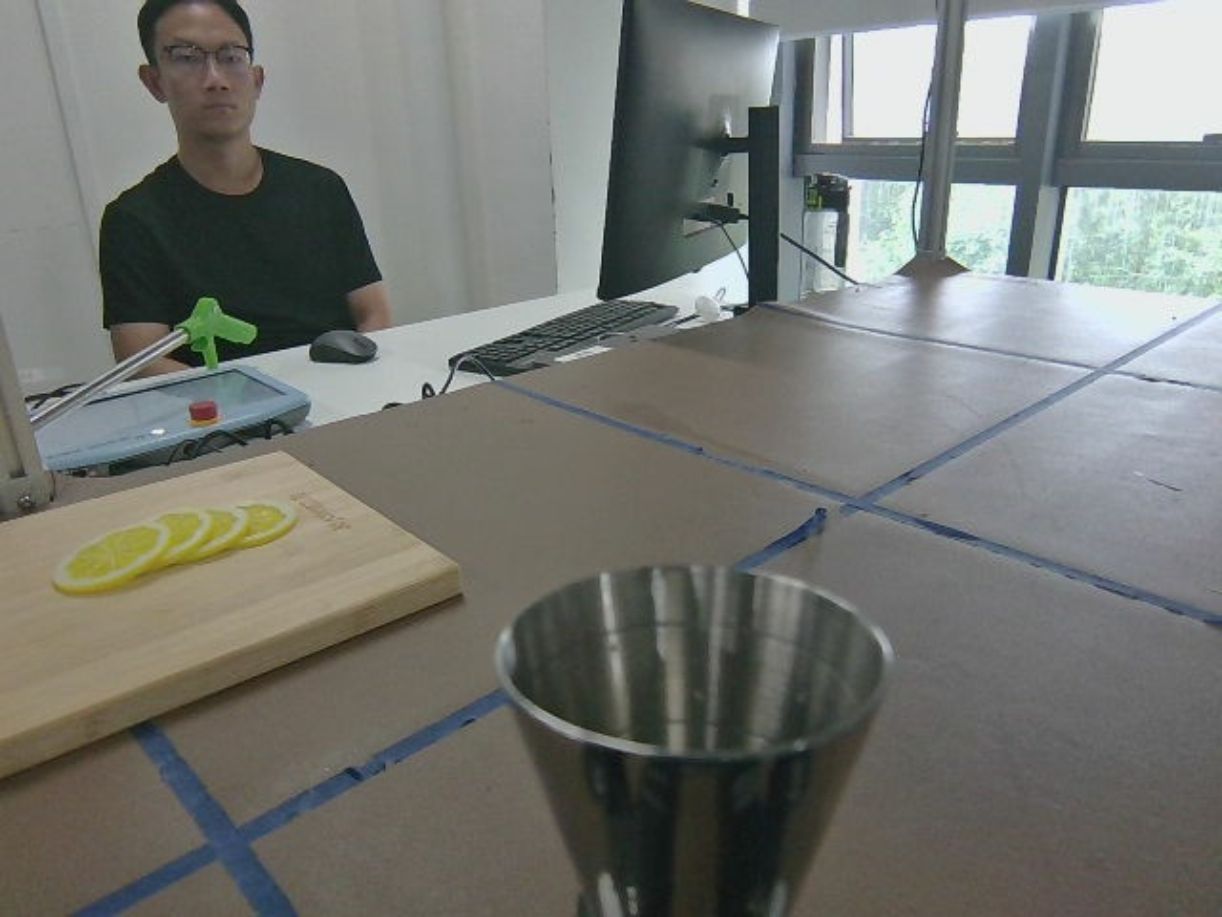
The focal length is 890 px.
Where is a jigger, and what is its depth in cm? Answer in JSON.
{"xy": [697, 702], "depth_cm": 18.0}
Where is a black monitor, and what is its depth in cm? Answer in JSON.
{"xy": [694, 86], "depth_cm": 104.5}
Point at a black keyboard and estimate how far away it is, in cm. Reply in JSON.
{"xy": [531, 348], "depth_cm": 127.7}
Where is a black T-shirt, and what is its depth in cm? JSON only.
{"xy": [277, 253], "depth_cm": 163.3}
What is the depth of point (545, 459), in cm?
64.6
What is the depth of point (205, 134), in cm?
153.9
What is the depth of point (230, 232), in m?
1.59
